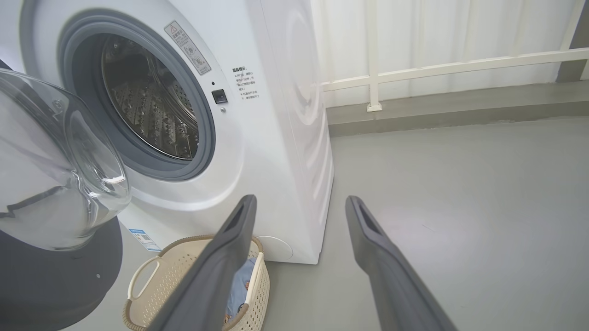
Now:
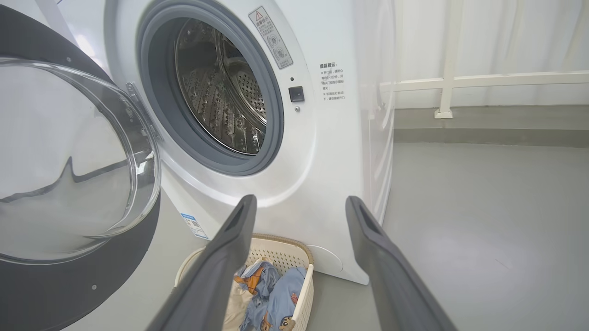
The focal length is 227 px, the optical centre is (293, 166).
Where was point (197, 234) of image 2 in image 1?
[149, 248]
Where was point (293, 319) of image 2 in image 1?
[246, 303]
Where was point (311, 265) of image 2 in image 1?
[260, 253]
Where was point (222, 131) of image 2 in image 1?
[164, 141]
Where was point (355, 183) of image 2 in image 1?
[284, 173]
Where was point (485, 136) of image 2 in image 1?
[410, 122]
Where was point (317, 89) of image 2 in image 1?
[234, 91]
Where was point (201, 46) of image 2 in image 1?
[131, 58]
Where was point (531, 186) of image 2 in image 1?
[448, 160]
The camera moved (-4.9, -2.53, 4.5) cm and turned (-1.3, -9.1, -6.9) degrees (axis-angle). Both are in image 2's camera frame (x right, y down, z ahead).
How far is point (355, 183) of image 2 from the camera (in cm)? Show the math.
Match in image 1: (284, 173)
Lens distortion: small
Without the rotation = (284, 173) rotated by (1.3, 9.1, 6.9) degrees = (320, 169)
Parallax in x = 320 − 355 = -35 px
Pixels from centre = 320 − 293 = 27 px
Depth = (focal length × move right − pixels from centre × move ahead) / parallax = (227 × (-4.9) − 27 × 4.5) / (-35) = (-1112.3 − 121.5) / (-35) = -1233.8 / (-35) = 35.3 cm
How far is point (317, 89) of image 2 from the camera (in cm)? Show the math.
Match in image 1: (234, 91)
Lens distortion: small
Without the rotation = (234, 91) rotated by (1.3, 9.1, 6.9) degrees = (280, 83)
Parallax in x = 280 − 317 = -37 px
Pixels from centre = 280 − 293 = -13 px
Depth = (focal length × move right − pixels from centre × move ahead) / parallax = (227 × (-4.9) − (-13) × 4.5) / (-37) = (-1112.3 − (-58.5)) / (-37) = -1053.8 / (-37) = 28.5 cm
